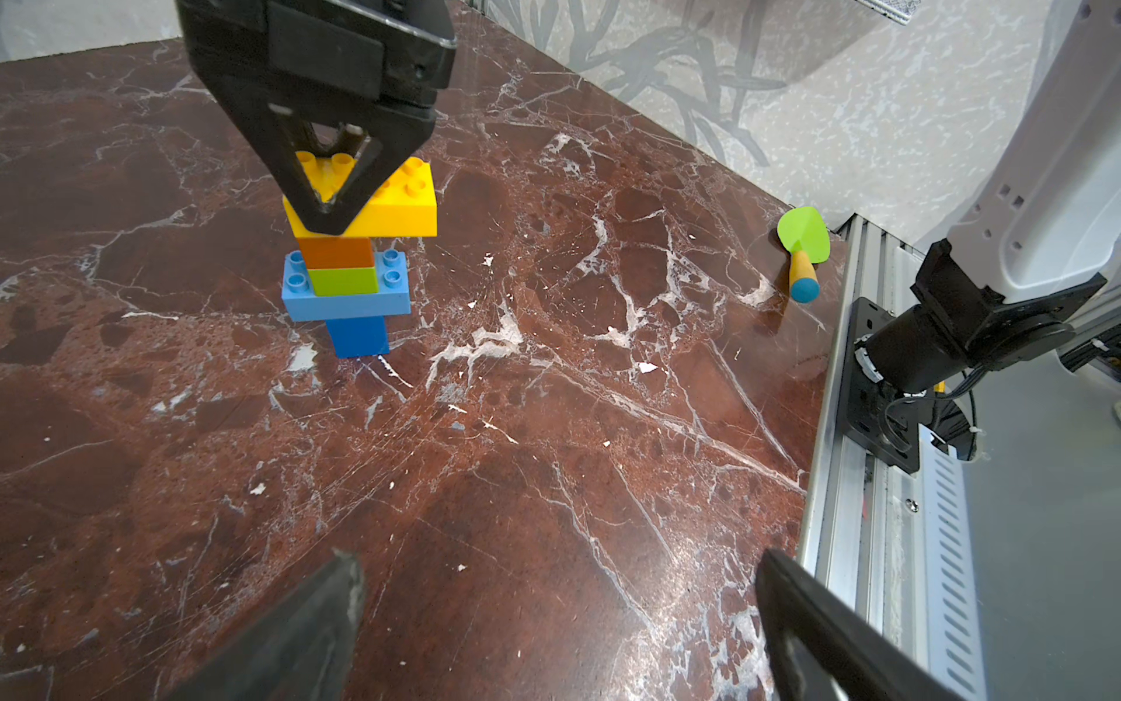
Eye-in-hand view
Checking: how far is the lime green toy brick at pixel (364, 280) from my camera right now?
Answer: 21.2cm.
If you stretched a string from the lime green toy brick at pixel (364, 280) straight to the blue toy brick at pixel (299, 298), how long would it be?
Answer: 3.6cm.
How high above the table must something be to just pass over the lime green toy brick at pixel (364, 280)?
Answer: 7.5cm.
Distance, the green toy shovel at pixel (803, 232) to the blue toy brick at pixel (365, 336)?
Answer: 51.9cm.
